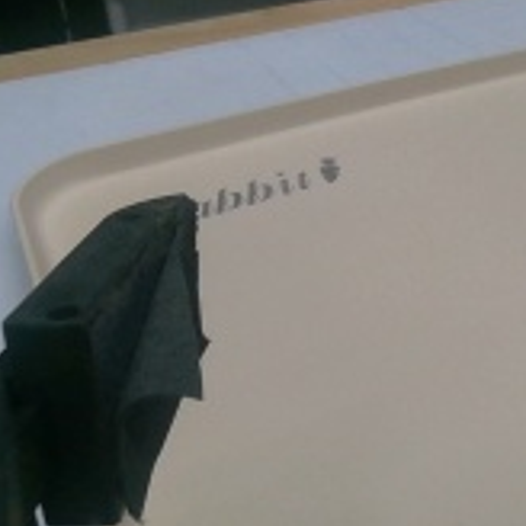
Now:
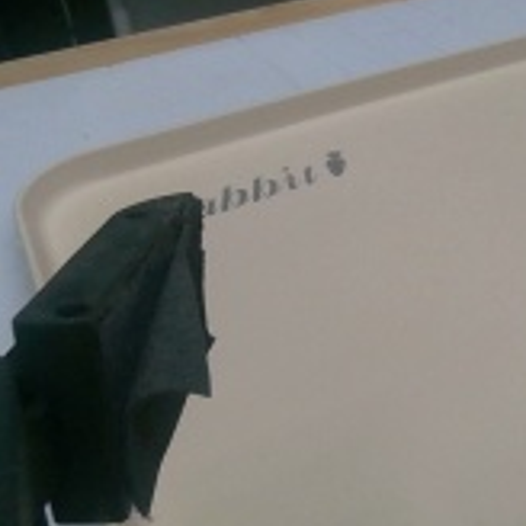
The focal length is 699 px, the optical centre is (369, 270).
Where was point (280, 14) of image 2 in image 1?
[278, 18]
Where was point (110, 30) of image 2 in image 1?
[106, 25]
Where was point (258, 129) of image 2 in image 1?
[254, 133]
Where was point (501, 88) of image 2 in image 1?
[494, 100]
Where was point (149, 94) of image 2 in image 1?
[146, 94]
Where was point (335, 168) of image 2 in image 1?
[328, 174]
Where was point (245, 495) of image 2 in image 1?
[234, 492]
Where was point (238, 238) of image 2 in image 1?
[233, 241]
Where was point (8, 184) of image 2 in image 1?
[4, 179]
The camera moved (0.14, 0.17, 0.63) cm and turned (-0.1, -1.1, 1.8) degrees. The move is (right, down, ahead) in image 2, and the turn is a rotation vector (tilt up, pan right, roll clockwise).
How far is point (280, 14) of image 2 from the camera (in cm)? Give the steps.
Match in image 1: (278, 18)
Lens distortion: small
Without the rotation = (278, 18) rotated by (0.1, 1.1, -1.8) degrees = (284, 20)
Parallax in y = 20 − 14 = 6 px, too small to triangulate
Estimated depth ≈ 50.3 cm
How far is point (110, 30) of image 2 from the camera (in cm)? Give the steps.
Match in image 1: (106, 25)
Lens distortion: small
Without the rotation = (106, 25) rotated by (0.1, 1.1, -1.8) degrees = (114, 33)
Parallax in x = 114 − 110 = 4 px, too small to triangulate
Estimated depth ≈ 159.5 cm
